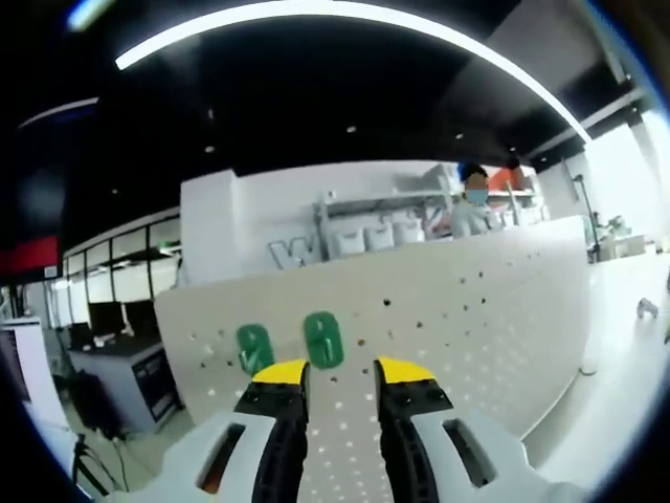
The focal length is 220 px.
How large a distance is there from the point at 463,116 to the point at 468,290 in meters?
2.996

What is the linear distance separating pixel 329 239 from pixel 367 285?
188.8 cm

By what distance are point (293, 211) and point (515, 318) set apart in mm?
2637

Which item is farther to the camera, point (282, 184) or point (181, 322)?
point (282, 184)

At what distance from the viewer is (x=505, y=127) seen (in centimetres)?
221.7

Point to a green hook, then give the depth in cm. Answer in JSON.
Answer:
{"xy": [324, 339], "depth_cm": 15.5}

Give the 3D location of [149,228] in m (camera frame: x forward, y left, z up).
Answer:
(2.680, 3.140, 0.456)

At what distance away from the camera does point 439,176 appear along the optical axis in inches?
96.13

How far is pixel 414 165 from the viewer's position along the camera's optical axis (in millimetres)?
2978

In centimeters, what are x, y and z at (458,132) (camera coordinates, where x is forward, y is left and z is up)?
(237.5, -163.6, 169.2)

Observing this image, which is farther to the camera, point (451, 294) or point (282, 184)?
point (282, 184)

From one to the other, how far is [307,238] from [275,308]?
2.510 m

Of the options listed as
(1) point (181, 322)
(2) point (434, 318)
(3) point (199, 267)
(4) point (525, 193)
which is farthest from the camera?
(4) point (525, 193)

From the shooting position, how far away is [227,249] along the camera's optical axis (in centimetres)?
219.2

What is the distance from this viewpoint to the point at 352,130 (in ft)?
7.173

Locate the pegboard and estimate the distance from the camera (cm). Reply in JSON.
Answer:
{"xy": [471, 315], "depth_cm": 17.7}

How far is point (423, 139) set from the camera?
2503mm

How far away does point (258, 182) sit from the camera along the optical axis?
259.7 cm

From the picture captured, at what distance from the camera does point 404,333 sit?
166 millimetres
